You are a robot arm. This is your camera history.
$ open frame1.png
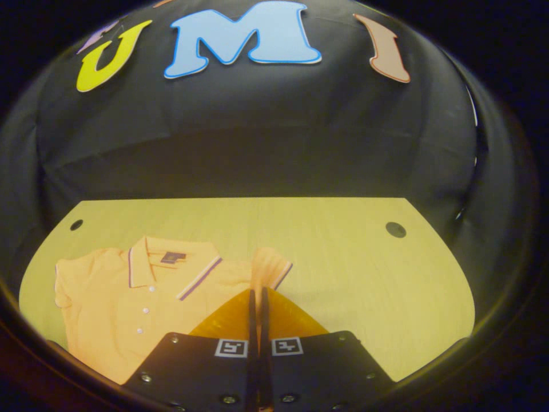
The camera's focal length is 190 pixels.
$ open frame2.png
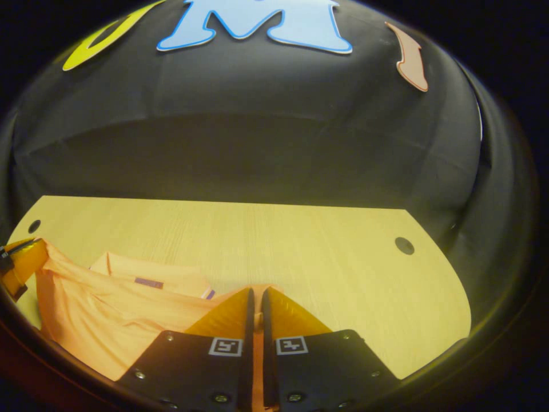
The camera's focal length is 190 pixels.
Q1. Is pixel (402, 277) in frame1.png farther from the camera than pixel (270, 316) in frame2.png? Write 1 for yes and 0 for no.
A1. 1

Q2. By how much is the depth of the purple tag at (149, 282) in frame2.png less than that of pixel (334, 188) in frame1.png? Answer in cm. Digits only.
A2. 28.7

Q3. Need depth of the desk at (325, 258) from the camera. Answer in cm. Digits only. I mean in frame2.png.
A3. 24.7

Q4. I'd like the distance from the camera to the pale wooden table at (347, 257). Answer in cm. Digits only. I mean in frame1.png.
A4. 27.5

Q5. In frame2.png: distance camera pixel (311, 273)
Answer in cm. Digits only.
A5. 22.1

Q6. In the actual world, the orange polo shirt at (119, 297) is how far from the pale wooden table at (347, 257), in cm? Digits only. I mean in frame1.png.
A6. 36.8

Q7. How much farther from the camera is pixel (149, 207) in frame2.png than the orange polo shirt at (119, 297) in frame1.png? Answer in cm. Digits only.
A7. 11.3

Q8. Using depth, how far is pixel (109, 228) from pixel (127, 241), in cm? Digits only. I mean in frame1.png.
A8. 9.6

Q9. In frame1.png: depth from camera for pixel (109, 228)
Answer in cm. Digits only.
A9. 29.0

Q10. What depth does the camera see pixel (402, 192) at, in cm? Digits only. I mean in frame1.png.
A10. 47.5

